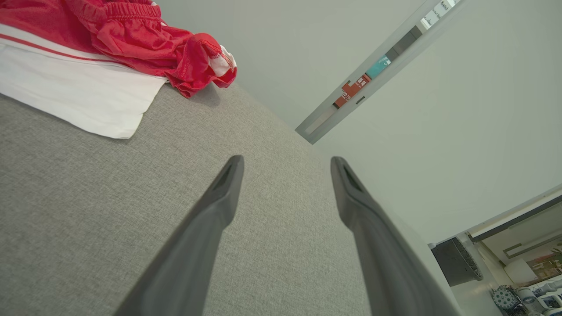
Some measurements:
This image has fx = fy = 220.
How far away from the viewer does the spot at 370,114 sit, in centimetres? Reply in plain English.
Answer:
The spot at 370,114 appears at a camera distance of 75.2 centimeters.
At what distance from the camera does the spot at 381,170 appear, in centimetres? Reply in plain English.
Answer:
The spot at 381,170 lies at roughly 88.5 centimeters from the camera.
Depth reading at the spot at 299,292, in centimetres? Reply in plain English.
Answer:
In this image, the depth of the spot at 299,292 is roughly 22.1 centimeters.
